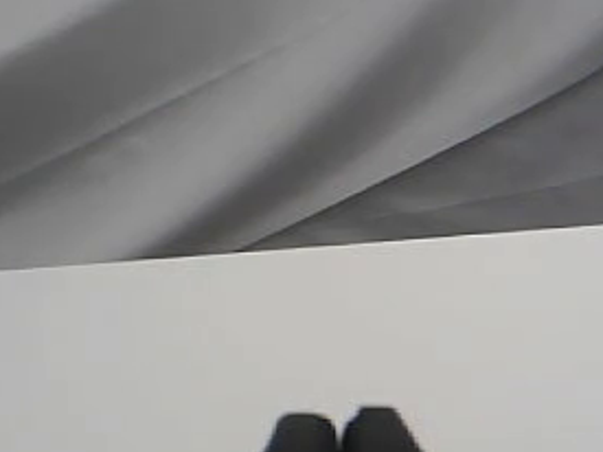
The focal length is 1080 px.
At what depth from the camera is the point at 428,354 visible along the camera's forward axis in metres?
0.521

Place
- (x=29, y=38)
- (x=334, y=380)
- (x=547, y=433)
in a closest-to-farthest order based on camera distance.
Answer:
(x=547, y=433)
(x=334, y=380)
(x=29, y=38)

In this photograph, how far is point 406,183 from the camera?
120.1 cm

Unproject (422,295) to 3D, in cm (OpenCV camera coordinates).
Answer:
(6.4, 3.7, 57.3)

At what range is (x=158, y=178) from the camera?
119.2 centimetres

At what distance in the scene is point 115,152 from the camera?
1.181 meters

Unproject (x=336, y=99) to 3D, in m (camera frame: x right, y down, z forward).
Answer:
(0.038, -0.136, 1.160)

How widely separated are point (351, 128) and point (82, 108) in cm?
28.9

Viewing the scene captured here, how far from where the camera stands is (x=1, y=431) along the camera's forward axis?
0.519m

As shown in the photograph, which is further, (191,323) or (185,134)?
(185,134)

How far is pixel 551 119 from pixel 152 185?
17.32 inches

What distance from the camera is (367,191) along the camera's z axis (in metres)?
1.207

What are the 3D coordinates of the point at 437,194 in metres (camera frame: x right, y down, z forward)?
(0.153, -0.036, 1.205)

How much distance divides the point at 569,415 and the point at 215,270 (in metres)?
0.243

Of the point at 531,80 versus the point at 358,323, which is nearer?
the point at 358,323

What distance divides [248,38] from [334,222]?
0.233 meters

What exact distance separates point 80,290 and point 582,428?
0.312 metres

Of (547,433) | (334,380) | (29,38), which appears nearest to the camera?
(547,433)

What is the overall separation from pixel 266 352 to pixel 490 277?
12.8cm

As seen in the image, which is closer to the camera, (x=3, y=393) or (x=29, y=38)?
(x=3, y=393)

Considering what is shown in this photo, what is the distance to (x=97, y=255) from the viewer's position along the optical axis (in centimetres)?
121.9

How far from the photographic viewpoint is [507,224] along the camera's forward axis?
47.78 inches

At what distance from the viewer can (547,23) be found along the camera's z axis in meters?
1.107
